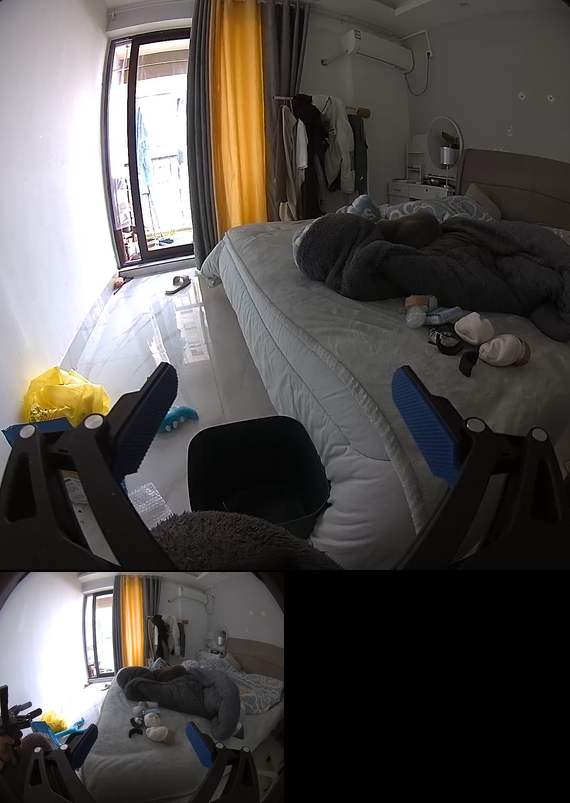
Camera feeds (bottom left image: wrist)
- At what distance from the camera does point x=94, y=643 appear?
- 220.5 centimeters
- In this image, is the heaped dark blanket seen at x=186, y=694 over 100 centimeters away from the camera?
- no
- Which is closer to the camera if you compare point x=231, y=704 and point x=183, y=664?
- point x=231, y=704
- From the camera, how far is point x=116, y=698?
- 64.6 centimeters
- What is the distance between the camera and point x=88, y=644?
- 220.7 centimeters
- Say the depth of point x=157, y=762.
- 25.5 centimeters
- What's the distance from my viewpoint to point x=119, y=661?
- 211.5 centimeters
